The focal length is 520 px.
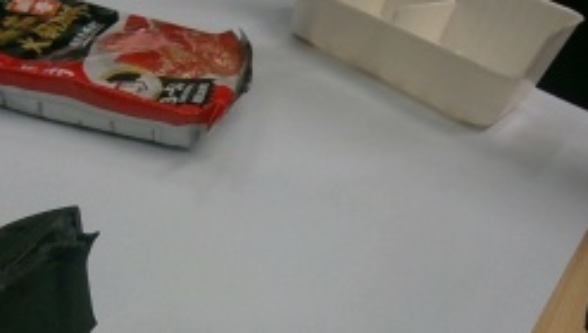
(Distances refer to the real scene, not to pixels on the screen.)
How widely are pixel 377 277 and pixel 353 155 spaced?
0.373 feet

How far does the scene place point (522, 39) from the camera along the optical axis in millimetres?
495

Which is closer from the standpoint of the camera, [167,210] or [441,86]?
[167,210]

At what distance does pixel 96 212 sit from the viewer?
0.238m

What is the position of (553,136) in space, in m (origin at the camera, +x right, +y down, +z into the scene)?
(0.232, -0.026, 0.467)

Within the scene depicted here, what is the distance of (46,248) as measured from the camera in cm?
7.4

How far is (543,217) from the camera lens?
34.4 centimetres

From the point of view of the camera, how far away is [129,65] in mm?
305

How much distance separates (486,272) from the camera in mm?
277

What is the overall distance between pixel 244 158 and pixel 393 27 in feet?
0.651

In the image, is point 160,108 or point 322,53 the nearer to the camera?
point 160,108

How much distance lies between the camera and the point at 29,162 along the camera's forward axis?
0.839ft

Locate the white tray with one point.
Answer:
[434,27]

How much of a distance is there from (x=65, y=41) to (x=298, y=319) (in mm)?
235

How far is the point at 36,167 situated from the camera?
254 millimetres

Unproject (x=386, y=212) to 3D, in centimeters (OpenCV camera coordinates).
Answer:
(5.4, 2.7, 29.9)

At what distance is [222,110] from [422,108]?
0.219 meters

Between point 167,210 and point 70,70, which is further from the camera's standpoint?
point 70,70
